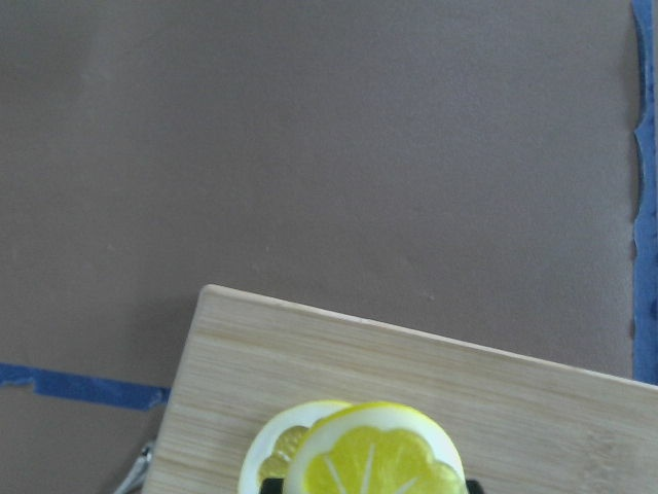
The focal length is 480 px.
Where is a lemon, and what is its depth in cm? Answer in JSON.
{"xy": [371, 448], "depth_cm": 12.6}
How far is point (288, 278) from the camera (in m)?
0.21
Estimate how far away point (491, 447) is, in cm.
17.1
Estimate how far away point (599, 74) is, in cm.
22.4
